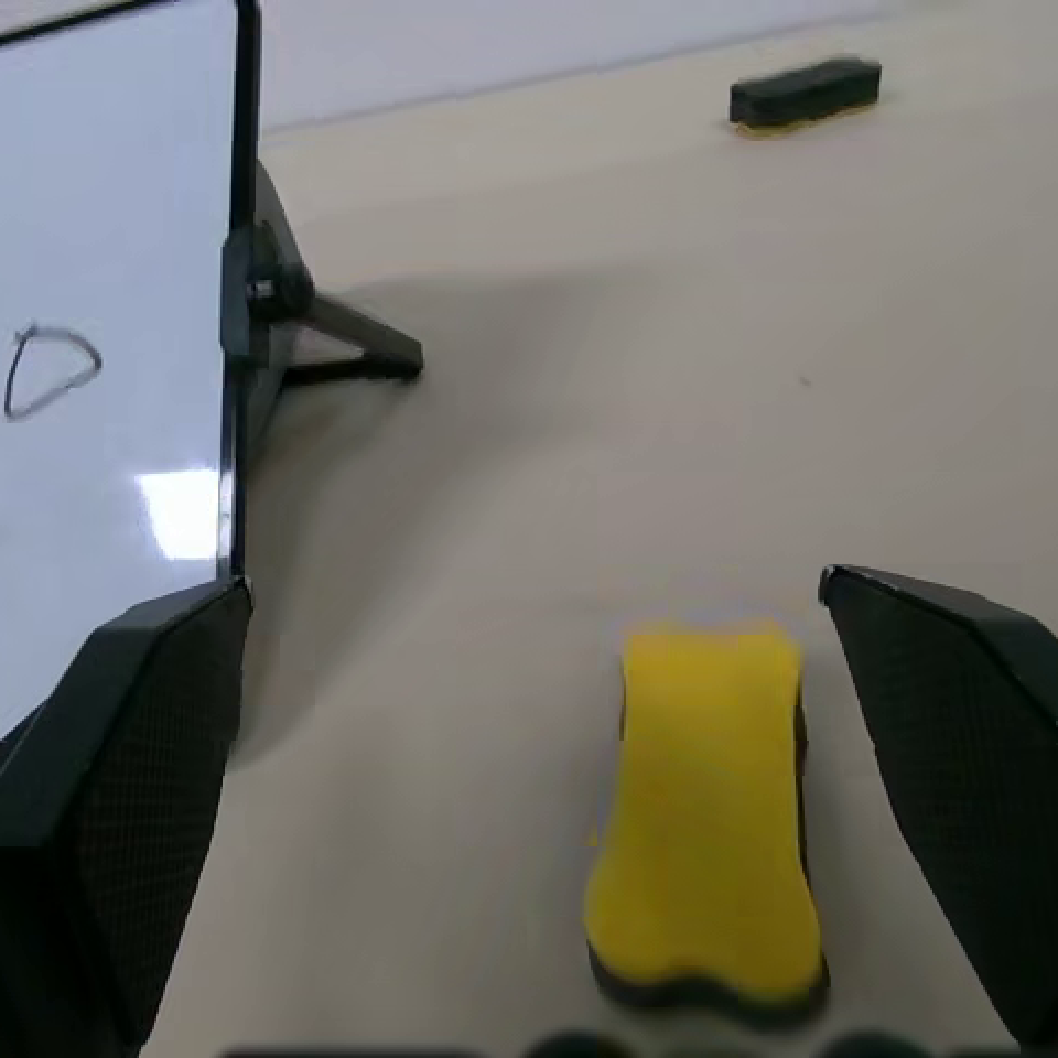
distance camera to the yellow eraser at (704,805):
5.7in
the yellow eraser at (704,805) width (real):
1.2in
the yellow eraser at (704,805) len:
2.6in
